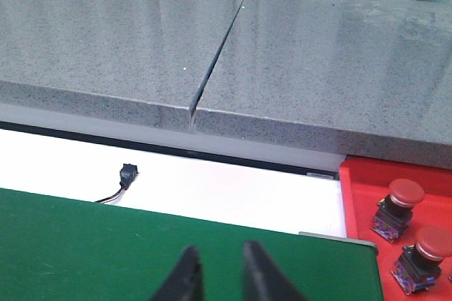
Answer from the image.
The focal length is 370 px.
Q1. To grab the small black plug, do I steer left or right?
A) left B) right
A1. A)

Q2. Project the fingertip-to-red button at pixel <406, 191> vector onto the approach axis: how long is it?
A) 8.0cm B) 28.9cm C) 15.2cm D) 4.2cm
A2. B)

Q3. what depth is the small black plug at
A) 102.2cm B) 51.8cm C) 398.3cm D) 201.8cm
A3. B)

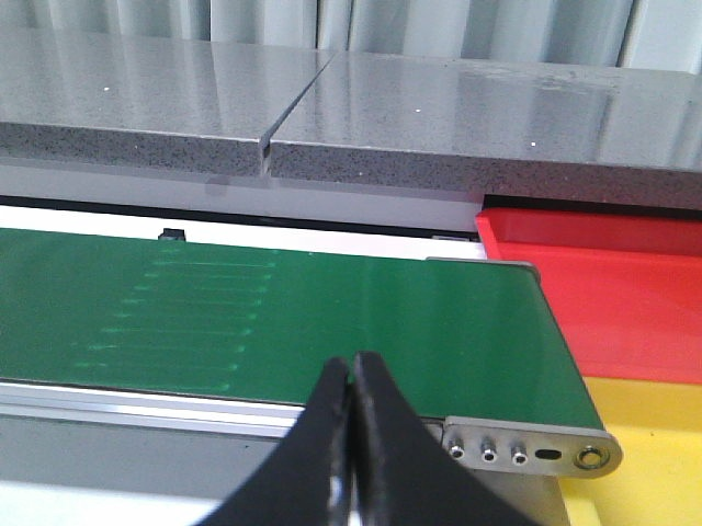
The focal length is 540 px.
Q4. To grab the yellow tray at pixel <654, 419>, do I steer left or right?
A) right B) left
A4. A)

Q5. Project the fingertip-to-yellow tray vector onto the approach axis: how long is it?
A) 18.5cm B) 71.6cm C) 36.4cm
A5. A)

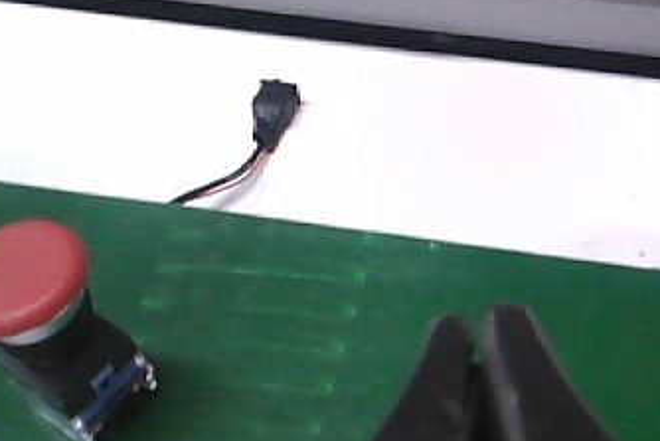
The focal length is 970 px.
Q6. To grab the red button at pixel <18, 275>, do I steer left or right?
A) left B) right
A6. A)

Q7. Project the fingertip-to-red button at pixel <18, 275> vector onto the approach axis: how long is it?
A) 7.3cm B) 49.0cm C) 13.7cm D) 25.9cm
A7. C)

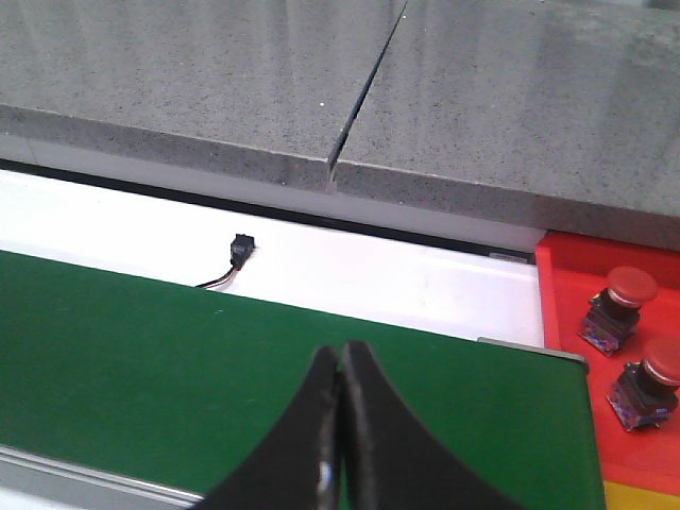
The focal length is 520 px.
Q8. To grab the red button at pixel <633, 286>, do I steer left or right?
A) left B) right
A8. B)

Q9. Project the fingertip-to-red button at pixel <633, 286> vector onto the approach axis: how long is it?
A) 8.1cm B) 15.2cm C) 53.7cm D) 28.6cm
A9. D)

